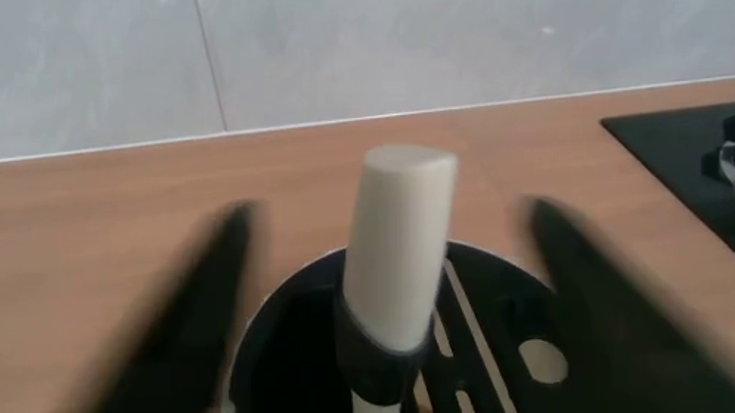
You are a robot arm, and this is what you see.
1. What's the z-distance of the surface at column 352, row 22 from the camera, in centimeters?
58.4 cm
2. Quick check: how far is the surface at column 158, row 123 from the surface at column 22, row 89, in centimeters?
14.2 cm
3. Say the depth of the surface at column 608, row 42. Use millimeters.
687 mm
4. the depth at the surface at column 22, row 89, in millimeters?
527 mm
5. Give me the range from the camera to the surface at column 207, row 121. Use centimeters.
61.0 cm
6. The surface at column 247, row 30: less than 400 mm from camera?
No
